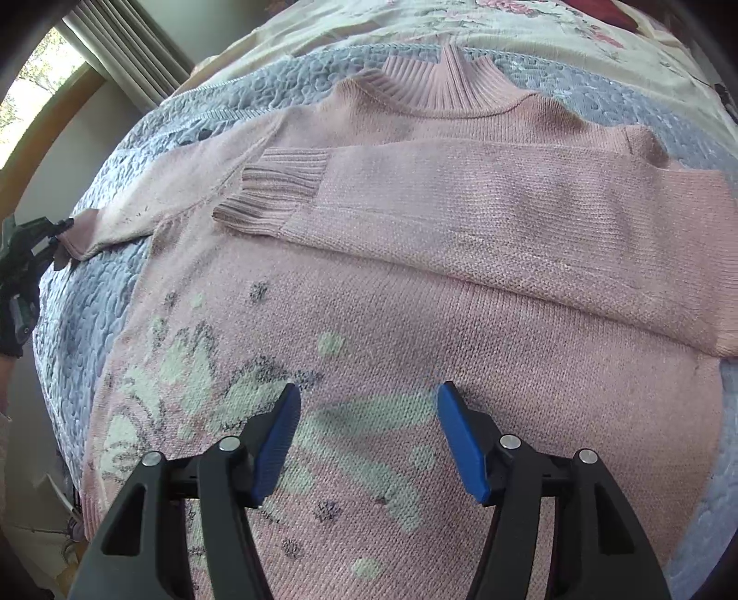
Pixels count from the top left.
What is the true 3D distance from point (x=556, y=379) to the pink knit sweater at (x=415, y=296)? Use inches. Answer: 3.0 in
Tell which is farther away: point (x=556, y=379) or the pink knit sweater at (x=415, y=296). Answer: The pink knit sweater at (x=415, y=296)
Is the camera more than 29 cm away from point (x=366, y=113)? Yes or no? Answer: No
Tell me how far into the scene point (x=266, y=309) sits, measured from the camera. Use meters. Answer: 0.151 m
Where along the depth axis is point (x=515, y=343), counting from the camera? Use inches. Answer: 4.4 in
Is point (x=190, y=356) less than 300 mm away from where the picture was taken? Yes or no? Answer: Yes
